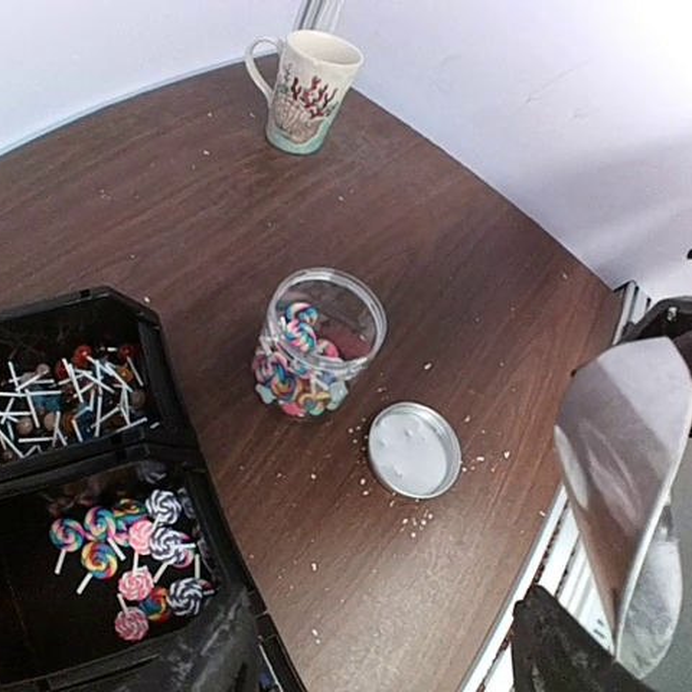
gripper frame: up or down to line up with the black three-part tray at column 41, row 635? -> down
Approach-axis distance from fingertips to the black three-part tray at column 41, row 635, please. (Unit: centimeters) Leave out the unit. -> 7.2
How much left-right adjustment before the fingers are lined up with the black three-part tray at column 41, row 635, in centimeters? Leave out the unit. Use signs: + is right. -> -23.0
